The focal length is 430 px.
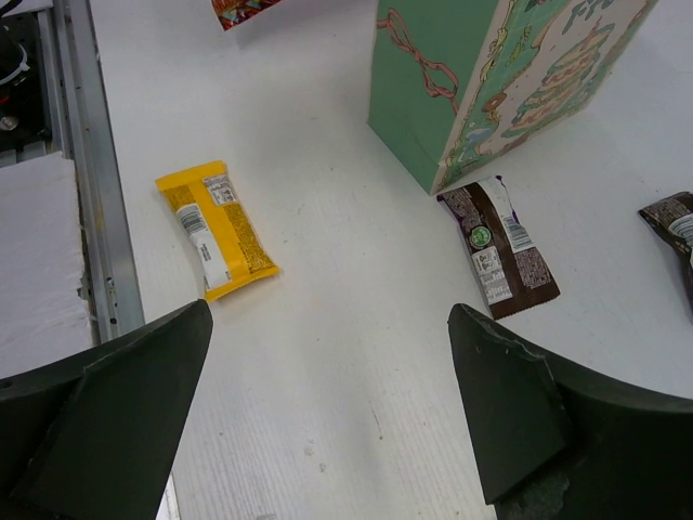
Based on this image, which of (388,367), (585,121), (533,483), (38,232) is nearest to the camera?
(533,483)

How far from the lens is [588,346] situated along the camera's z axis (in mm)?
344

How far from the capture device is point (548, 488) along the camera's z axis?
0.079 meters

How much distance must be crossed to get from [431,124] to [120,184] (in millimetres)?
305

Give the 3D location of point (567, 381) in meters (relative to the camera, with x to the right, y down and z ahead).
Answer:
(0.043, 0.022, 0.081)

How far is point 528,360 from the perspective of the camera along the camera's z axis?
9.2 cm

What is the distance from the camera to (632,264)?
0.372 meters

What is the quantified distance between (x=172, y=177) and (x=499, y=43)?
0.984 ft

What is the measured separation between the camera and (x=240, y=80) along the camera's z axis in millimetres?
467

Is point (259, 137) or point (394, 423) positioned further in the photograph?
point (259, 137)

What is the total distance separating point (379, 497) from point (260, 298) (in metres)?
0.181

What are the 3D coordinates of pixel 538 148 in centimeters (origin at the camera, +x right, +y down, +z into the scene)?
(19.3, -11.8, 42.3)

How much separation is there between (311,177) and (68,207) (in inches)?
9.25

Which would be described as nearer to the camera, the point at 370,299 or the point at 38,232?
the point at 370,299

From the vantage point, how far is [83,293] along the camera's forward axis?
368 mm

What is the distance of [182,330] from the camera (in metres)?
0.125

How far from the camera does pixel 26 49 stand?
1.593ft

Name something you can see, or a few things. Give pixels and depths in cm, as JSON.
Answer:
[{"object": "brown bar", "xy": [498, 252], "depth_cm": 36.1}]
